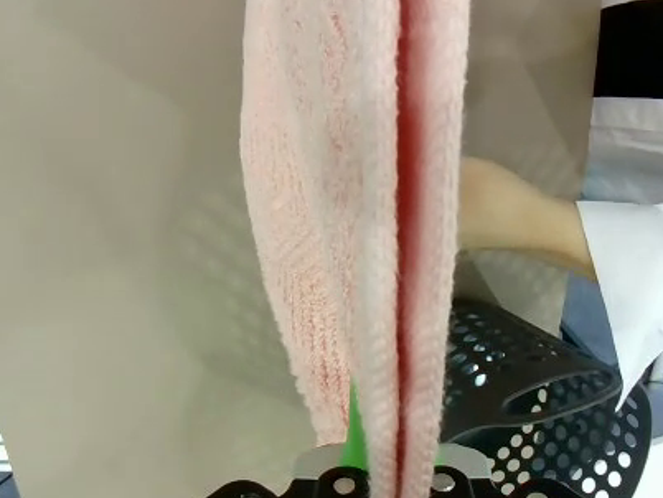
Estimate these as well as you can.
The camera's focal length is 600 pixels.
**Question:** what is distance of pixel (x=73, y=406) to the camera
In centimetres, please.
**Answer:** 52.1 cm

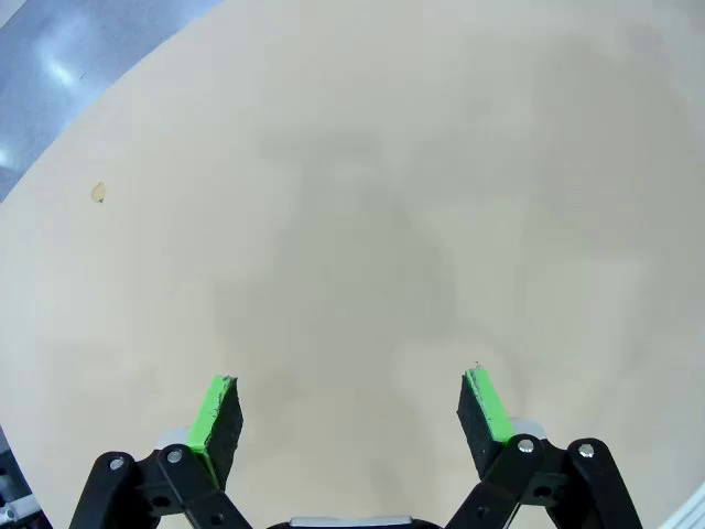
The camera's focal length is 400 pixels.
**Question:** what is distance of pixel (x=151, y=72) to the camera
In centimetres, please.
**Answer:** 29.1 cm

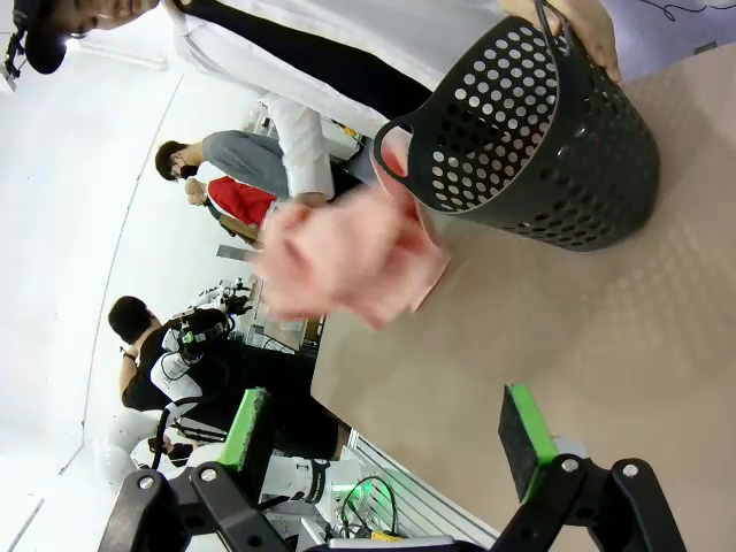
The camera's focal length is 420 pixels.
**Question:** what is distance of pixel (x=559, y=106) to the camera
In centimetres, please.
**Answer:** 27.5 cm

